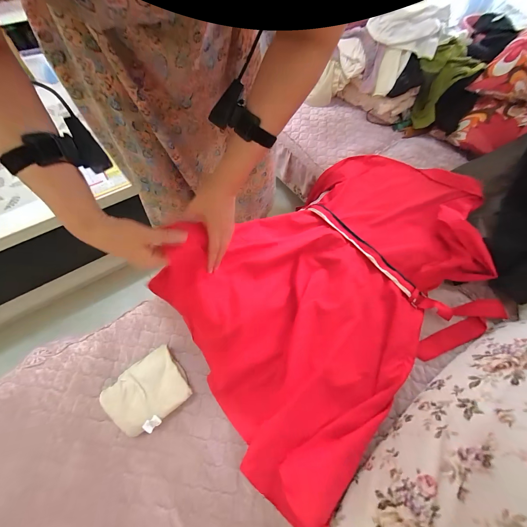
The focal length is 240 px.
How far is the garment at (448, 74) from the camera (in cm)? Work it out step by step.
Endpoints: (477, 59), (413, 128)
Real span ≈ 34.9 cm
Span in the image = sqrt((477 - 413)^2 + (128 - 59)^2) = 94 px
Depth = focal length * real span / span in the image = 240 * 34.9 / 94 = 89.1 cm
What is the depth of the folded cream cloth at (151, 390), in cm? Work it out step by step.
Endpoints: (113, 423), (178, 364)
Real span ≈ 17.4 cm
Span in the image = sqrt((178 - 113)^2 + (423 - 364)^2) = 88 px
Depth = focal length * real span / span in the image = 240 * 17.4 / 88 = 47.5 cm
